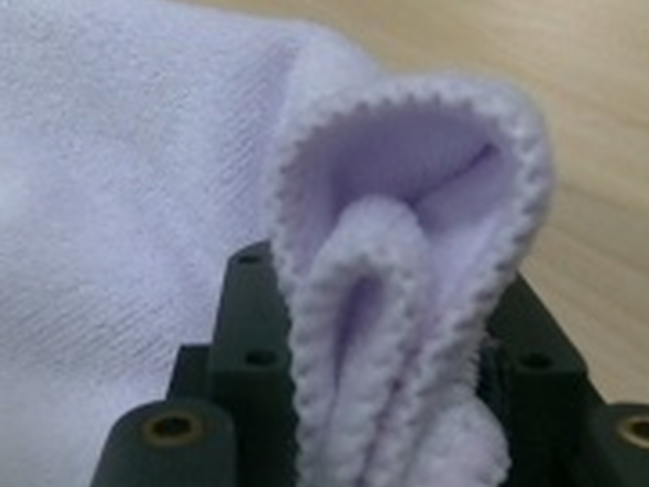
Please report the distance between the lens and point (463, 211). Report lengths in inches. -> Approximately 3.1 in.
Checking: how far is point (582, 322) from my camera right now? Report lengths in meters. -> Approximately 0.226 m.
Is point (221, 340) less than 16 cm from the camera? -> Yes.
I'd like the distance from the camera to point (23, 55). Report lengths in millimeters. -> Approximately 162 mm.
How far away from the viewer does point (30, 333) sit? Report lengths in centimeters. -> Approximately 13.2 cm.
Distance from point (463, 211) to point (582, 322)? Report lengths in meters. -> Approximately 0.161 m.
